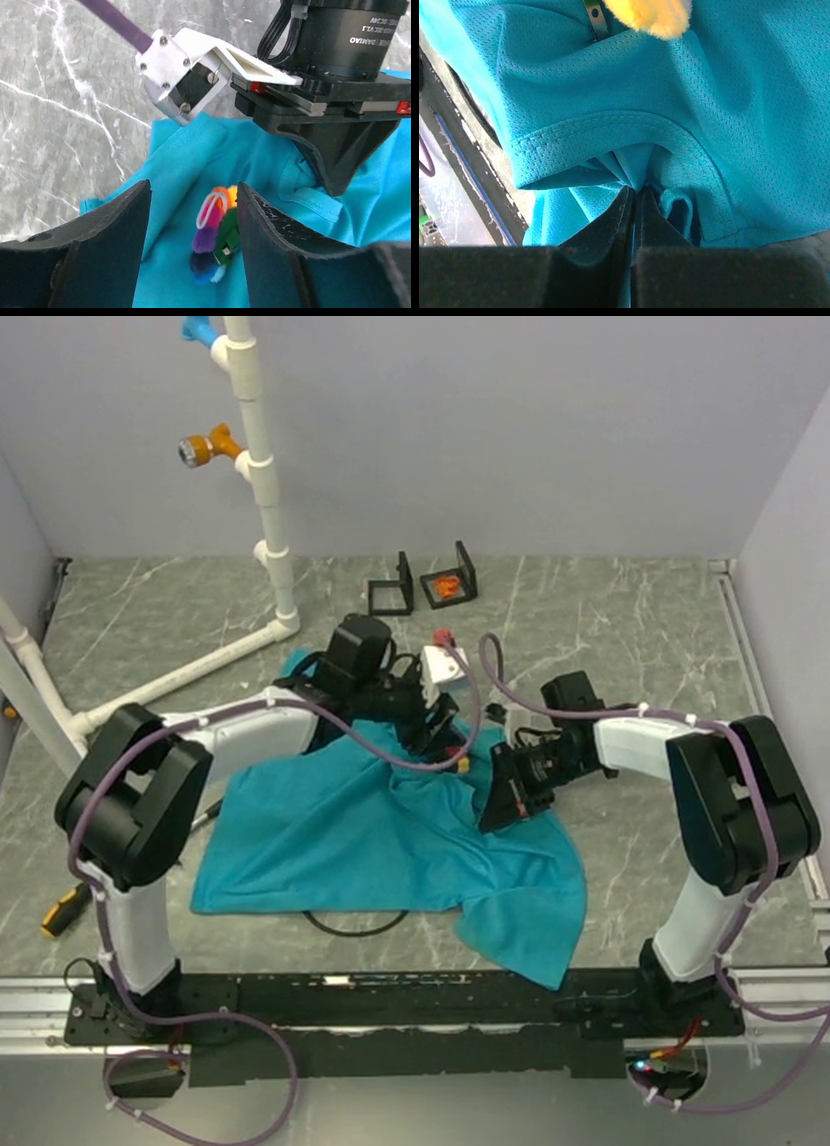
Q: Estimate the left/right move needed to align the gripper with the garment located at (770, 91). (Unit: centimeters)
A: 4.4 cm right
